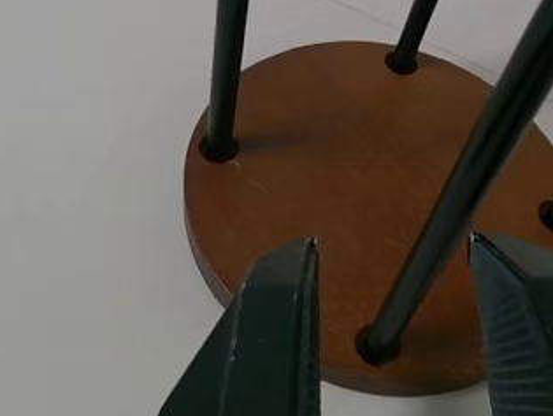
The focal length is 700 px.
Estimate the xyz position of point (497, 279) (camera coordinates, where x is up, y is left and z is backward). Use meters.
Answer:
(-0.009, -0.028, -0.087)

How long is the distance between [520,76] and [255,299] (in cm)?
3.8

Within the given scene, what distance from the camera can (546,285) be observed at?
7.7cm

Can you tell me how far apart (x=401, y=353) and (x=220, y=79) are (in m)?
0.072

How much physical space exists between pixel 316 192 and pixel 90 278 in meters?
0.059

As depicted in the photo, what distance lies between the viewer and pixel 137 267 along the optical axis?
0.552ft

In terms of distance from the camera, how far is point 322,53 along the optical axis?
0.674 feet

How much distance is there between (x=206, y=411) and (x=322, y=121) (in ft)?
0.437

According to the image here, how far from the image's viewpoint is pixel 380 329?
0.138 m

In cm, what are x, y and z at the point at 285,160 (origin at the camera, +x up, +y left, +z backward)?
(1.3, -0.2, -18.2)

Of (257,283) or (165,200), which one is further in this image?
(165,200)

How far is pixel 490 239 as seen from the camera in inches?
3.56

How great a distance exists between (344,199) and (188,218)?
4.0cm

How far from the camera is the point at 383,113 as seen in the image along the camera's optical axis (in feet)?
0.645

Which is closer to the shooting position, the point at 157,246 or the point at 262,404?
the point at 262,404

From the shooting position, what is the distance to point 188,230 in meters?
0.172

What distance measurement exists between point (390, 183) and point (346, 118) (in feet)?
0.078

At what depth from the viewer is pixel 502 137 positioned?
0.081 metres

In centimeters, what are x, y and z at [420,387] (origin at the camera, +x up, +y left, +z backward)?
(-3.9, -3.1, -15.2)

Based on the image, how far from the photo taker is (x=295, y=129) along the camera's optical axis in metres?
0.188
